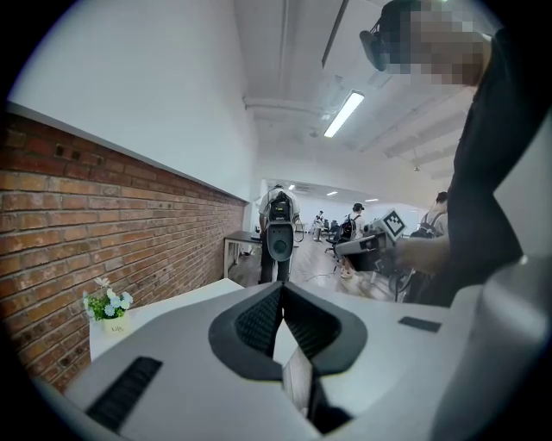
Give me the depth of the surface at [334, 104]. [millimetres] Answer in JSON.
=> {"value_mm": 1362}
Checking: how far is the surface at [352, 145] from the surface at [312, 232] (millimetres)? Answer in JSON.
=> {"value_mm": 3950}
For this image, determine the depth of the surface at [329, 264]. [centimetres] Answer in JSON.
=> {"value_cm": 335.1}
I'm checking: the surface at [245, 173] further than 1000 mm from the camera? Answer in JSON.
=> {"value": true}
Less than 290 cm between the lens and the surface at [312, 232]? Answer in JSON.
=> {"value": false}
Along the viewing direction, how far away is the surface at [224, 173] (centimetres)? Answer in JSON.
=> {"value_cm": 143.4}
